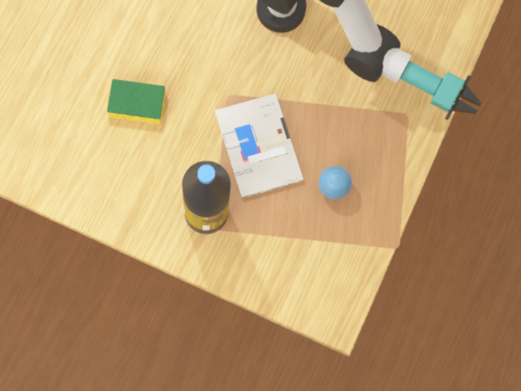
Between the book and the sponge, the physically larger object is the book.
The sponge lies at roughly 2.3 m from the camera.
